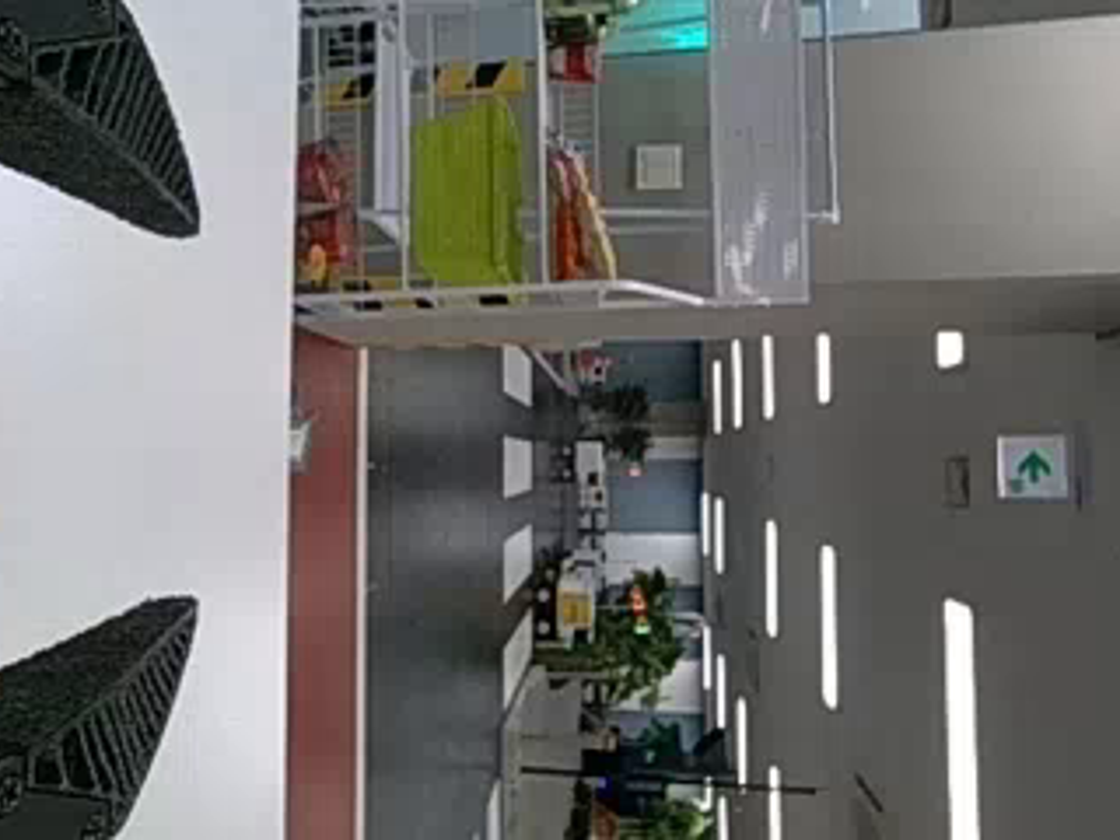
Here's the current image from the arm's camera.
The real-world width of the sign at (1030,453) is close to twenty-four centimetres.
